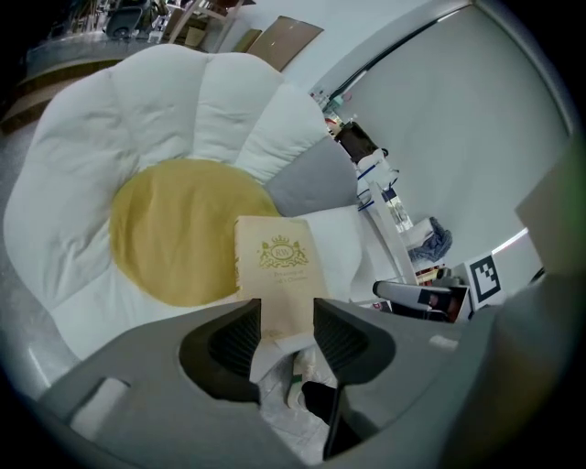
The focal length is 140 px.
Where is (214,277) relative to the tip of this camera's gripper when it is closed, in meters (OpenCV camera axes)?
(-0.145, 0.026, 0.113)

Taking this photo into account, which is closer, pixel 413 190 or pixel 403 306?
pixel 403 306

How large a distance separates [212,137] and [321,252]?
1.434ft

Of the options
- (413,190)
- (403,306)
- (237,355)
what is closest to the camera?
(237,355)

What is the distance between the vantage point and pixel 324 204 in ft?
1.388

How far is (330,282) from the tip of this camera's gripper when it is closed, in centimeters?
24.0

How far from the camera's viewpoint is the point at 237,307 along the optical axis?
80 millimetres

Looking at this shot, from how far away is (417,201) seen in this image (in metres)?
0.803

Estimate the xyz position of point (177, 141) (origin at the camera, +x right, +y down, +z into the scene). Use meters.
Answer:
(-0.290, -0.232, 0.252)

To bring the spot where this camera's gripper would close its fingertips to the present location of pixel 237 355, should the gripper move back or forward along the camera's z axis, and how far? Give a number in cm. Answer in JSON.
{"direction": "back", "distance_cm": 4.3}

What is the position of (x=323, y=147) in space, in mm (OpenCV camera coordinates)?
(111, -297, 427)

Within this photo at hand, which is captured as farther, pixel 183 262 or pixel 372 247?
pixel 372 247

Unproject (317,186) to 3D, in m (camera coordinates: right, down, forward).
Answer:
(0.081, -0.148, 0.421)

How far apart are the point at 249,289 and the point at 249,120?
450 millimetres

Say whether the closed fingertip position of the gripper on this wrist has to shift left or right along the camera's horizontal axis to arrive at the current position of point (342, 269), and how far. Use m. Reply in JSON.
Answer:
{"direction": "right", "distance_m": 0.130}

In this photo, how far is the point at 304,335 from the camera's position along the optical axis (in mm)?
252

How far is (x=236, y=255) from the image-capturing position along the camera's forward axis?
0.233 metres

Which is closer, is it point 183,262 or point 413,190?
point 183,262

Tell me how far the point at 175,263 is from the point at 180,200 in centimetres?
12.3

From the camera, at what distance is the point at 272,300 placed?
0.212 m

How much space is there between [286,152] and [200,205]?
0.308 meters

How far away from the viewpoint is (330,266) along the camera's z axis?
33.9 centimetres

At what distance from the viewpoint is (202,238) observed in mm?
231

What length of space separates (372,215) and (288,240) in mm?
801

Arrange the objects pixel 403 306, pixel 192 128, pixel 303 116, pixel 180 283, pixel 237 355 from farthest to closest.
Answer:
pixel 303 116
pixel 192 128
pixel 180 283
pixel 403 306
pixel 237 355

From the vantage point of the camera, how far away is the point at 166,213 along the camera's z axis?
20.0 centimetres

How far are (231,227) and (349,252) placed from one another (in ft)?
1.027
